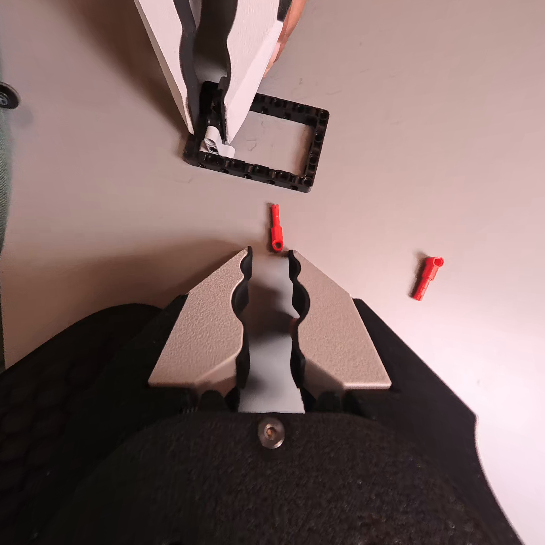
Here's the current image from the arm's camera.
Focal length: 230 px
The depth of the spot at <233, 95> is 126 mm.
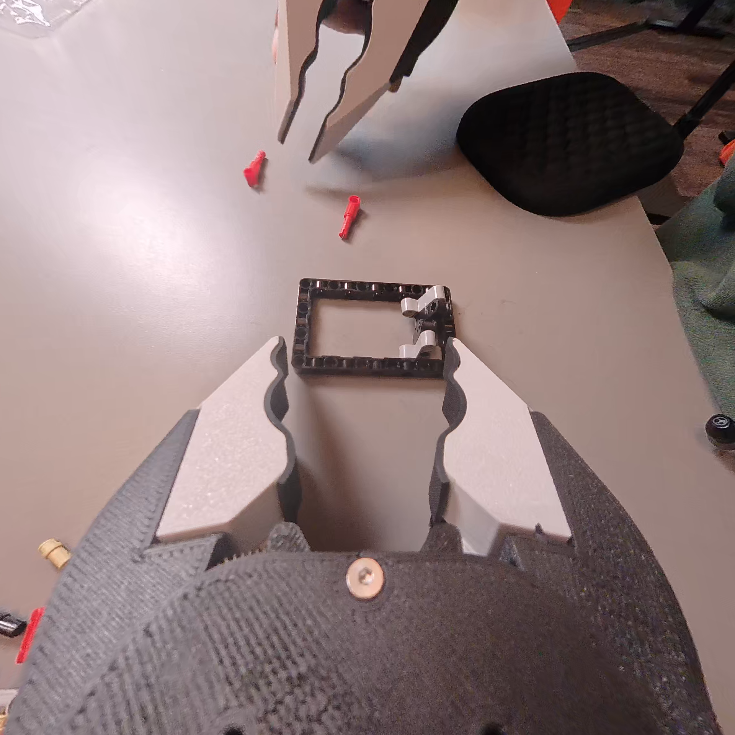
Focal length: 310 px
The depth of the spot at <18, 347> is 153 mm.
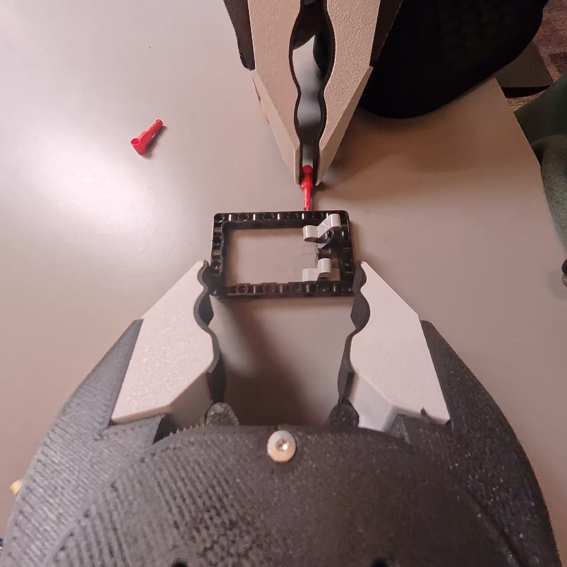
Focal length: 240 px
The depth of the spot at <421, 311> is 145 mm.
